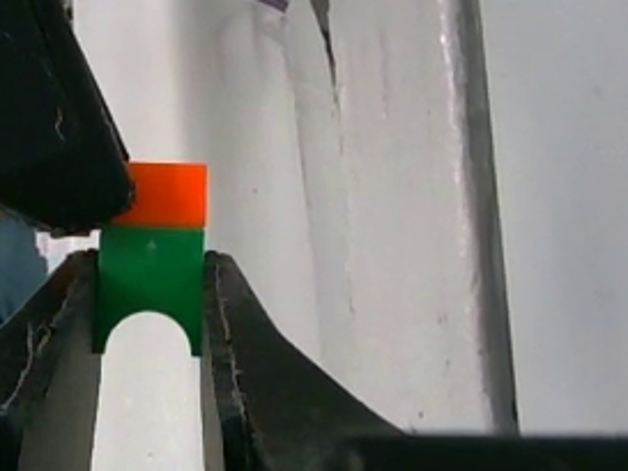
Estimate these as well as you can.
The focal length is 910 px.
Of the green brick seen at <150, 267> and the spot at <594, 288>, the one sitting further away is the spot at <594, 288>.
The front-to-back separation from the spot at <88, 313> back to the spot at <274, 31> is 44.0 cm.
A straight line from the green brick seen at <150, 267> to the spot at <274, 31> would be 43.9 cm long.
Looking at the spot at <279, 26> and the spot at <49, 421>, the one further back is the spot at <279, 26>.
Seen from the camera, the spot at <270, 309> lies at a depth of 55.6 cm.
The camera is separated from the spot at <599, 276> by 35.2 cm.
